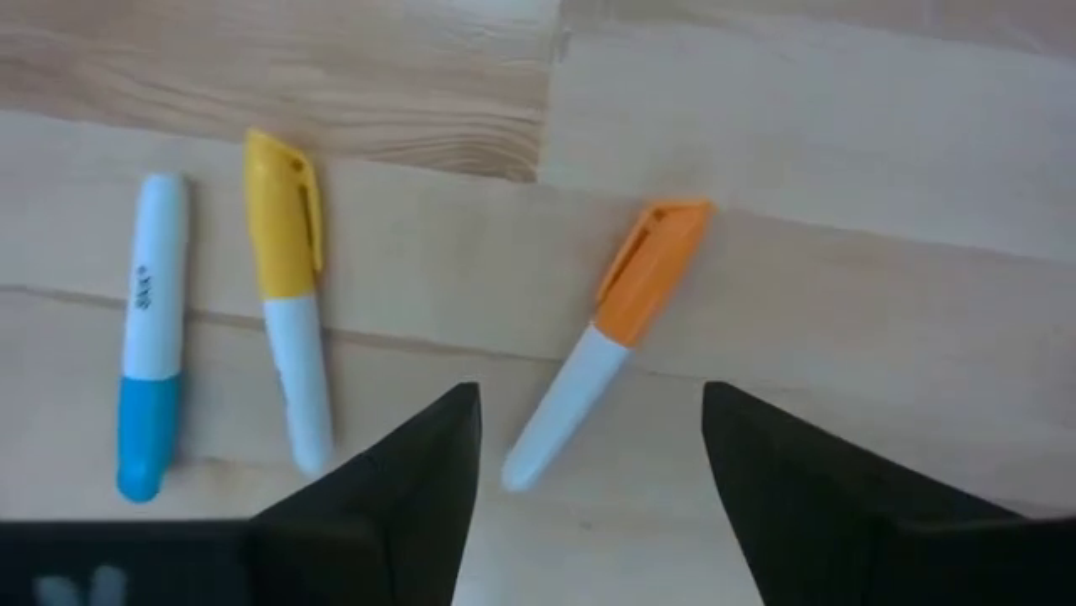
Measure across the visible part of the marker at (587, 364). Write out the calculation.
True size ≈ 8.7 cm
Endpoints: (510, 489), (690, 200)
Size in the image = √((690 - 510)² + (489 - 200)²) = 340 px
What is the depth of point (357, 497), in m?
0.063
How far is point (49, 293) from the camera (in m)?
0.141
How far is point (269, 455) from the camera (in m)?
0.152
